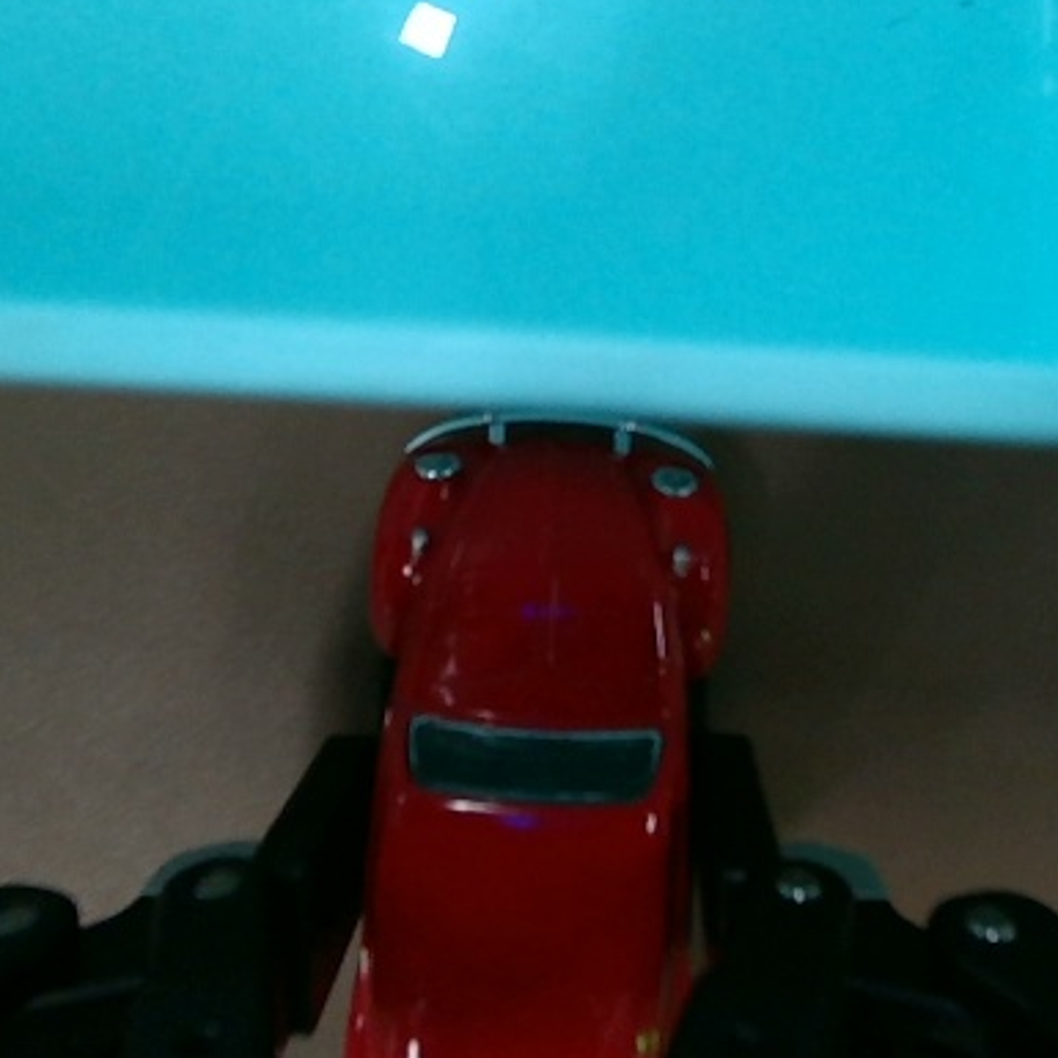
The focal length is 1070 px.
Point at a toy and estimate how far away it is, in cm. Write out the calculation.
Location: (539, 735)
Edges: (384, 737), (688, 753)
Size in pixels = √((688 − 384)² + (753 − 737)²) = 304 px
Physical size ≈ 3.6 cm
Distance from the camera = focal length × physical size ÷ size in pixels = 1070 × 3.6 ÷ 304 = 12.7 cm
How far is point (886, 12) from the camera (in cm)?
15.9
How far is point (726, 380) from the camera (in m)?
0.160
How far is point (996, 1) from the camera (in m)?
0.158
